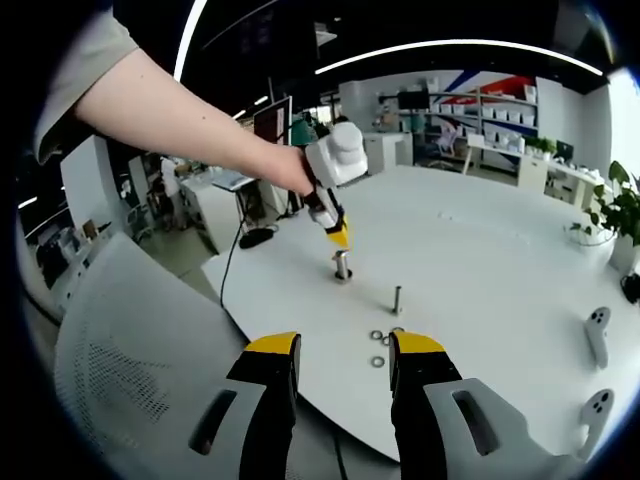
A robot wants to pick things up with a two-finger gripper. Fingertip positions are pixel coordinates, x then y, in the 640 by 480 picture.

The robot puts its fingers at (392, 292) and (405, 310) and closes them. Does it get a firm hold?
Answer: Yes

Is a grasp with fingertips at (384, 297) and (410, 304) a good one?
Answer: Yes

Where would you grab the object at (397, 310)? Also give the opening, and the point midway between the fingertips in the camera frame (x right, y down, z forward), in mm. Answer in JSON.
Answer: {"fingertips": [[388, 292], [406, 311]], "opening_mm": 49, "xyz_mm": [95, 94, 309]}

